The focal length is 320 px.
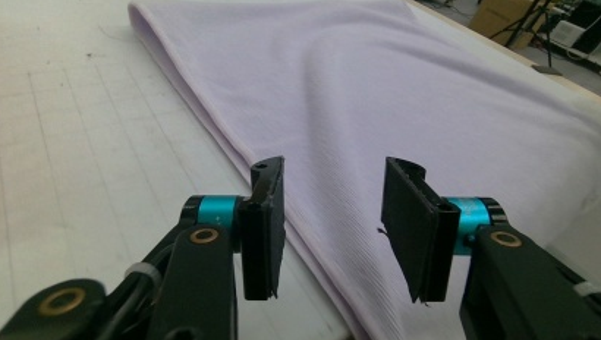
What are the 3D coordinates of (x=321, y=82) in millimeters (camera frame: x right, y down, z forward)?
(19, -78, 283)

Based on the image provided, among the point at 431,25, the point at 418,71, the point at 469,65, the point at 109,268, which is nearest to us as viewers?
the point at 109,268

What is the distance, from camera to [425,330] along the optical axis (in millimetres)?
141

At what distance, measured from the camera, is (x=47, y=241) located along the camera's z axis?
139mm

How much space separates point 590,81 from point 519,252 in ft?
10.56

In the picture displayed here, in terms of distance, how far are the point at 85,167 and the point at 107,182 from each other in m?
0.02

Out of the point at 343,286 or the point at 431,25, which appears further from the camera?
the point at 431,25

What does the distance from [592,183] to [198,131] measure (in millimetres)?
324

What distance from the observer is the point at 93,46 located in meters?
0.25

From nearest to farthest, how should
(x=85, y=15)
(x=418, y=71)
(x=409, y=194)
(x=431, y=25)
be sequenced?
(x=409, y=194), (x=85, y=15), (x=418, y=71), (x=431, y=25)

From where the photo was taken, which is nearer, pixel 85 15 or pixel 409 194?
pixel 409 194

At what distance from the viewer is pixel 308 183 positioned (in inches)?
7.58

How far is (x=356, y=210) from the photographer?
180 mm

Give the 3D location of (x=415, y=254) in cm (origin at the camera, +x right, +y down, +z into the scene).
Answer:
(3.0, 2.2, 8.2)

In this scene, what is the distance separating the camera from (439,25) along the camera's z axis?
0.48m

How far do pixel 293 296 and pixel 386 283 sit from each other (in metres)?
0.04

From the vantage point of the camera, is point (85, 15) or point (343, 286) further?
point (85, 15)

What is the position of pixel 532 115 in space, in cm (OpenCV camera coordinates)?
(24.0, -5.7, 32.3)

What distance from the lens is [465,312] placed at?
0.234 ft

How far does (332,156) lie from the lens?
0.709 ft

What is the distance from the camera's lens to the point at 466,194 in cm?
21.4

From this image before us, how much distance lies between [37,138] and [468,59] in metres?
0.43

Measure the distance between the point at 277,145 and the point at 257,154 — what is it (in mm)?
17
